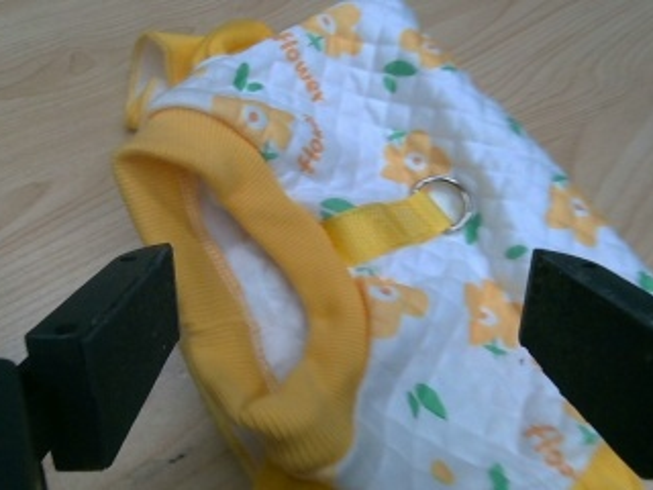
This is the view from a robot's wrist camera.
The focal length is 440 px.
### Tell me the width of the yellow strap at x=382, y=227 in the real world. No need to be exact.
2 centimeters

